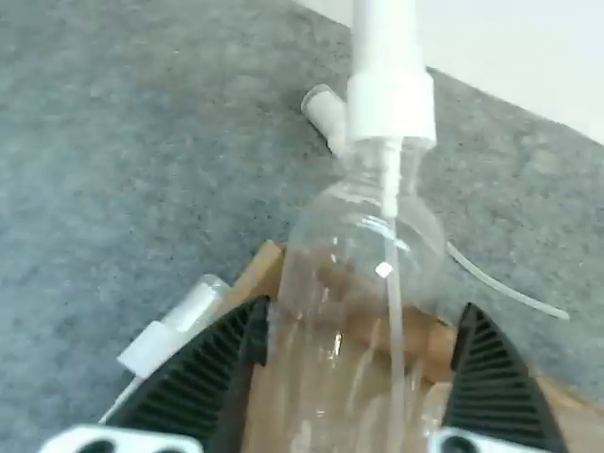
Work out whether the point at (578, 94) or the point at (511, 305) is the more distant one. the point at (578, 94)
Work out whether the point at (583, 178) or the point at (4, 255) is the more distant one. the point at (583, 178)
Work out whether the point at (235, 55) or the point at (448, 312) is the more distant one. the point at (235, 55)
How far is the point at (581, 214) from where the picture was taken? 19.3 centimetres
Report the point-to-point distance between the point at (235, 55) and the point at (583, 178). 18.1 centimetres
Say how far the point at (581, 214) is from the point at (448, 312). 8.2 centimetres
